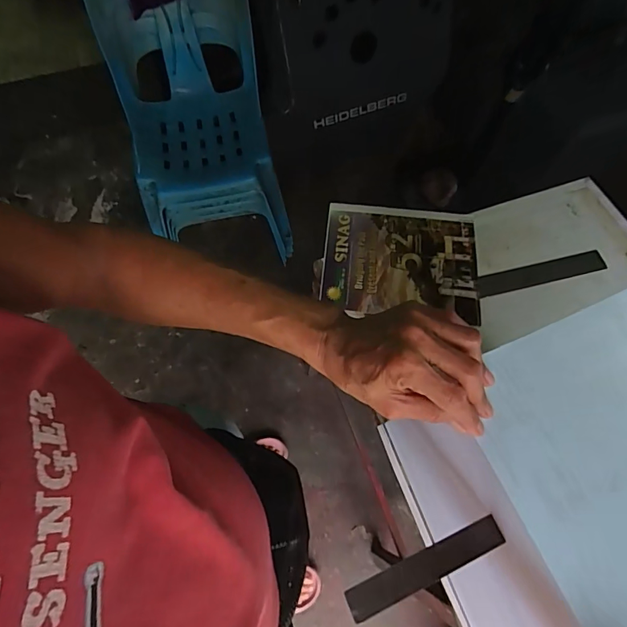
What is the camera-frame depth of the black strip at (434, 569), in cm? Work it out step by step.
Edge pixels: (348, 608), (499, 531)
True size across the view ≈ 13.4 cm
Size in the image = √((499 - 348)² + (608 - 531)²) = 169 px
Focal length ≈ 430 px
Depth = focal length × true size / size in the image = 430 × 13.4 / 169 = 34.1 cm
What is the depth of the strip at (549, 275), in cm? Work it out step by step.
Edge pixels: (477, 288), (603, 259)
True size across the view ≈ 23.7 cm
Size in the image = √((603 - 477)² + (288 - 259)²) = 129 px
Depth = focal length × true size / size in the image = 430 × 23.7 / 129 = 79.0 cm
